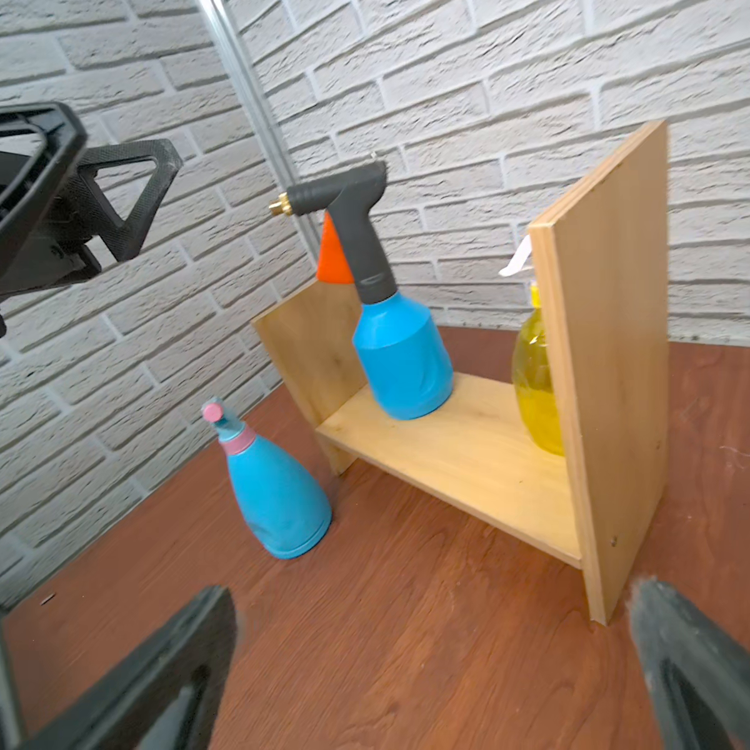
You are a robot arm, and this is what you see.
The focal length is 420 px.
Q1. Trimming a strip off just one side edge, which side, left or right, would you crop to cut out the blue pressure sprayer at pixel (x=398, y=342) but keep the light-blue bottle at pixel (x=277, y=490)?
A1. Right

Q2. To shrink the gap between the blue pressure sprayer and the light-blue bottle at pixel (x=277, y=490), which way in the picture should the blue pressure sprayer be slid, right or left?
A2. Left

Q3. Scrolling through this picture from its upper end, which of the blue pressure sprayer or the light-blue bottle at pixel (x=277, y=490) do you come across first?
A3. The blue pressure sprayer

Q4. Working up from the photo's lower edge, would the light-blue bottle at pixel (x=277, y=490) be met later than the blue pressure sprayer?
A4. No

